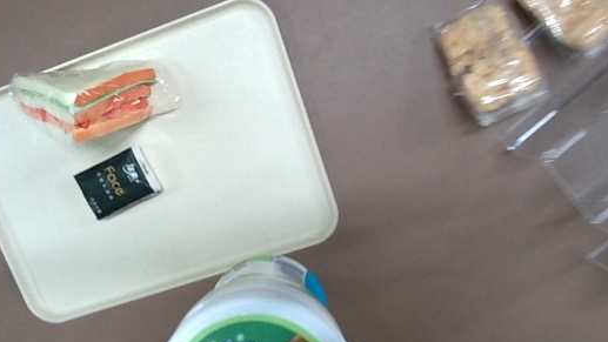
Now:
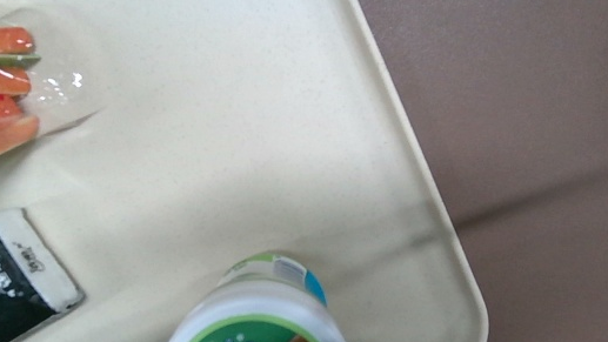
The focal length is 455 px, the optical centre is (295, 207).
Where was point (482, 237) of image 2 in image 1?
[340, 180]
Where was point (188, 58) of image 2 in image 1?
[222, 89]
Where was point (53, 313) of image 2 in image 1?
[153, 192]
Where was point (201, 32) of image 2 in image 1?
[229, 79]
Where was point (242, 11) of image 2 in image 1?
[247, 73]
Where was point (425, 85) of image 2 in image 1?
[320, 112]
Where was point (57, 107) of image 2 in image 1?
[161, 103]
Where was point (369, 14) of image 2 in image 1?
[300, 80]
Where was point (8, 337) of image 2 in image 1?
[132, 200]
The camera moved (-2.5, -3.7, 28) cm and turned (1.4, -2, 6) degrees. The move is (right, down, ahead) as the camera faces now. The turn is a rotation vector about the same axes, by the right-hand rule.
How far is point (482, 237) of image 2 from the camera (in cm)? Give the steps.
Match in image 1: (340, 180)
Lens distortion: small
Corrected for the turn = (340, 180) rotated by (-1.4, 2, -6) degrees = (354, 186)
Parallax in x = 354 - 482 = -128 px
Pixels from centre = 354 - 295 = 59 px
Depth = (focal length * move right - pixels from centre * move ahead) / parallax = (455 * (-2.5) - 59 * 28) / (-128) = (-1137.5 - 1652) / (-128) = -2789.5 / (-128) = 21.8 cm
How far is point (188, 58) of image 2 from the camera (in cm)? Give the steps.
Match in image 1: (222, 89)
Lens distortion: small
Corrected for the turn = (222, 89) rotated by (-1.4, 2, -6) degrees = (227, 109)
Parallax in y = 109 - 58 = 51 px
Pixels from centre = 109 - 207 = -98 px
Depth = (focal length * move down - pixels from centre * move ahead) / parallax = (455 * (-3.7) - (-98) * 28) / 51 = (-1683.5 - (-2744)) / 51 = 1060.5 / 51 = 20.8 cm
